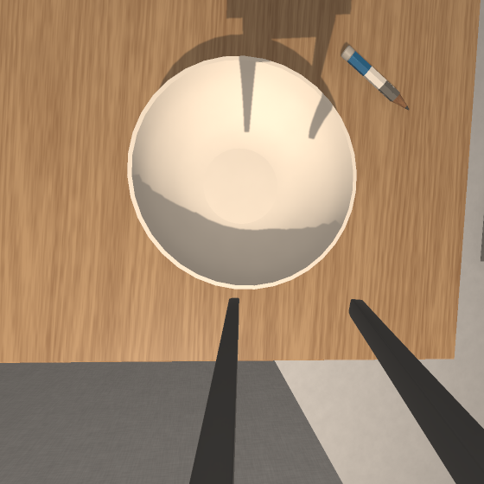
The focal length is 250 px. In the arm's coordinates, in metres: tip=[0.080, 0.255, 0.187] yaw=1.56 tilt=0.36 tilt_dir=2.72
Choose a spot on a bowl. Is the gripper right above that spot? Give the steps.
Bowl: pixel (241, 172)
Going straight down, the gripper lands at: (250, 271)
Gap right in the image ~ -0.005 m
Gap up in the image ~ 0.090 m
Image right, in the arm's axes = (cos(yaw), sin(yaw)) = (cos(1.56), sin(1.56)) = (0.011, 1.000)
Image up, in the arm's axes = (-sin(yaw), cos(yaw)) = (-1.000, 0.011)
Move = gap right * image right + gap up * image up = -0.005 * (0.011, 1.000) + 0.090 * (-1.000, 0.011) = (-0.090, -0.004) m
Goal = tip + move = (0.080, 0.255) + (-0.090, -0.004) = (-0.010, 0.251) m
Length of the move = sqrt((-0.090)**2 + (-0.004)**2) = 0.090 m
Lined up (within 0.02 m)? 0.090 >= 0.02, so no
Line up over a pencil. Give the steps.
Pencil: pixel (372, 76)
Going straight down, the gripper lands at: (250, 271)
Gap right in the image ~ 0.124 m
Gap up in the image ~ 0.189 m
Image right, in the arm's axes = (cos(yaw), sin(yaw)) = (cos(1.56), sin(1.56)) = (0.011, 1.000)
Image up, in the arm's axes = (-sin(yaw), cos(yaw)) = (-1.000, 0.011)
Move = gap right * image right + gap up * image up = 0.124 * (0.011, 1.000) + 0.189 * (-1.000, 0.011) = (-0.188, 0.126) m
Goal = tip + move = (0.080, 0.255) + (-0.188, 0.126) = (-0.108, 0.381) m
Length of the move = sqrt((-0.188)**2 + 0.126**2) = 0.226 m
Already lined up (within 0.02 m)? 0.226 >= 0.02, so no
